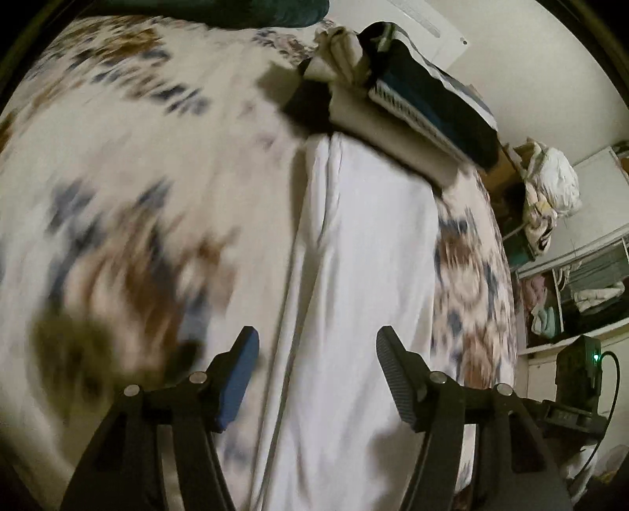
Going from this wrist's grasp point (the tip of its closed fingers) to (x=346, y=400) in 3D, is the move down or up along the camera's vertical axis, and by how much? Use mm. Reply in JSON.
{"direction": "down", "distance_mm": 86}

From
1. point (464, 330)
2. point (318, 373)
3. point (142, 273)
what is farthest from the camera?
point (464, 330)

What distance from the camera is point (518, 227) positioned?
4.040ft

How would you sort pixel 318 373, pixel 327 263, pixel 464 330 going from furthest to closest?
pixel 464 330 → pixel 327 263 → pixel 318 373

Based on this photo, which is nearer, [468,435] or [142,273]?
[142,273]

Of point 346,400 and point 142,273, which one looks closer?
point 142,273

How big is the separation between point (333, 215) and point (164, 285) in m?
0.178

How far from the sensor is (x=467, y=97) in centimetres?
22.8

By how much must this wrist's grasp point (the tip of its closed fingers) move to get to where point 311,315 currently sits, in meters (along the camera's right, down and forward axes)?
(-0.003, 0.008, 0.074)

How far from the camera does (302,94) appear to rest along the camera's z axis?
0.302 m

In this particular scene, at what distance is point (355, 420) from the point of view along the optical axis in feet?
0.618

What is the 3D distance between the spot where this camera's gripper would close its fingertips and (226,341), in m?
0.080

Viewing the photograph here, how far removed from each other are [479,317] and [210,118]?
51.0 cm

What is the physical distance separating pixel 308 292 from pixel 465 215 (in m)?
0.439

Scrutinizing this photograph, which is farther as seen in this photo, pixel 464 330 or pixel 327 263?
pixel 464 330

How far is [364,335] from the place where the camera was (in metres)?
0.223

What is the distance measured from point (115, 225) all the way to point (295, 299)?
0.169m

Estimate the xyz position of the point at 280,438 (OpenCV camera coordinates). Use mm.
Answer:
(-28, 138, 156)

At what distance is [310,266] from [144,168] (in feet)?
0.610

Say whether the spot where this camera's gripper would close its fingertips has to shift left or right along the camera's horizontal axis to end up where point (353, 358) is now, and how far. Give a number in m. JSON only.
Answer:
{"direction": "right", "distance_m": 0.035}

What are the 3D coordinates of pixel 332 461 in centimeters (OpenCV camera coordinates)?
(1.5, 17.8, 16.6)

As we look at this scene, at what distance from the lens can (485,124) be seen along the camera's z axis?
239 millimetres

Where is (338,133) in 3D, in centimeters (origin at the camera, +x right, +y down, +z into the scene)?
(3.0, -17.7, 28.1)

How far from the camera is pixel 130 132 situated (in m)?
0.162

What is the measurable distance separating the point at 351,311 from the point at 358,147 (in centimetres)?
21.5

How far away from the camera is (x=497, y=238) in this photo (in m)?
0.533

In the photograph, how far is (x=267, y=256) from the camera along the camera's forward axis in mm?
206
